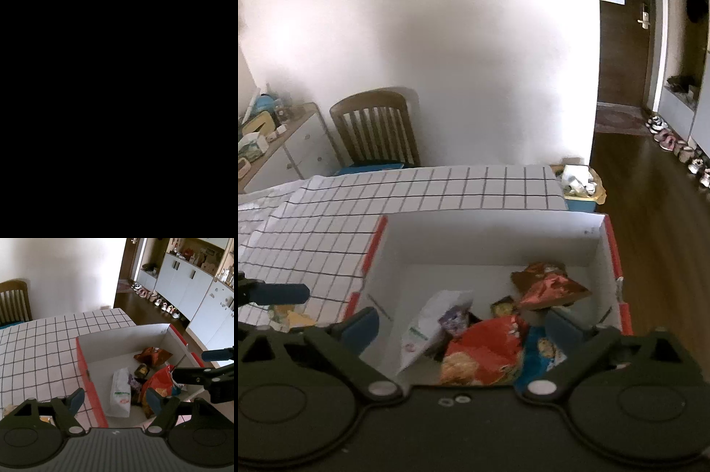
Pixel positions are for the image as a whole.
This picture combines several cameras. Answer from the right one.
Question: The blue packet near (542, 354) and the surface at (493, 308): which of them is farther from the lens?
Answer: Of the blue packet near (542, 354) and the surface at (493, 308), the more remote from the camera is the surface at (493, 308).

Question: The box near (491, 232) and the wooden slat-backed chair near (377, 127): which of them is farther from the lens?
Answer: Of the box near (491, 232) and the wooden slat-backed chair near (377, 127), the more remote from the camera is the wooden slat-backed chair.

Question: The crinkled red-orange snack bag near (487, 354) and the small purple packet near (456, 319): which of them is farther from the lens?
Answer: Of the crinkled red-orange snack bag near (487, 354) and the small purple packet near (456, 319), the more remote from the camera is the small purple packet.

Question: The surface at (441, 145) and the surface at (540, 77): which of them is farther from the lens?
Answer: Of the surface at (441, 145) and the surface at (540, 77), the more remote from the camera is the surface at (441, 145).

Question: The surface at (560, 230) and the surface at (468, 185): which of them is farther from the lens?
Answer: Of the surface at (560, 230) and the surface at (468, 185), the more remote from the camera is the surface at (468, 185).

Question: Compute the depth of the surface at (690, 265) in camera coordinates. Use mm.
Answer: From the lens, the surface at (690, 265) is about 1127 millimeters away.

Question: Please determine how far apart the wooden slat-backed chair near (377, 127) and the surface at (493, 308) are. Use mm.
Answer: The segment joining the wooden slat-backed chair near (377, 127) and the surface at (493, 308) has a length of 1122 millimeters.

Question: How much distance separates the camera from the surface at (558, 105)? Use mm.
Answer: The distance from the camera to the surface at (558, 105) is 1018 millimeters.

